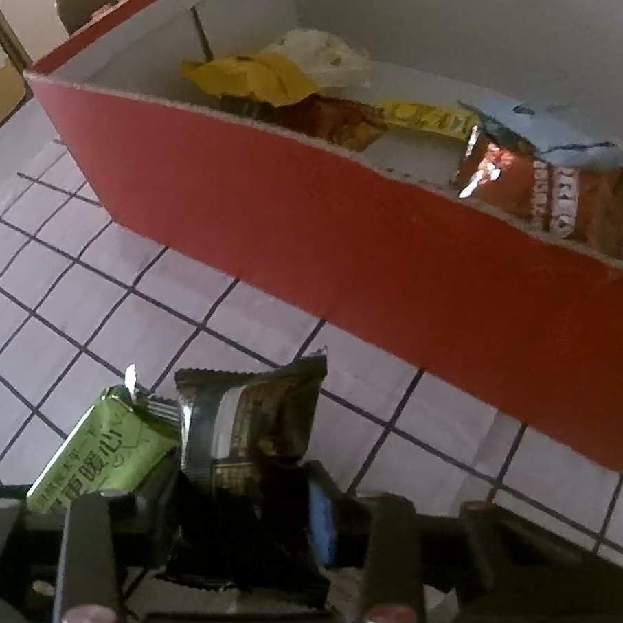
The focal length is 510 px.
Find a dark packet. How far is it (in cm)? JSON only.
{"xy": [240, 419], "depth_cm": 13.5}
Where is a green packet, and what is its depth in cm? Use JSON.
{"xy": [114, 447], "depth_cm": 18.5}
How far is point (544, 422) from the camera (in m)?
0.162
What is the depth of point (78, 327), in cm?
25.0
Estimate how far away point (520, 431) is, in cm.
17.3
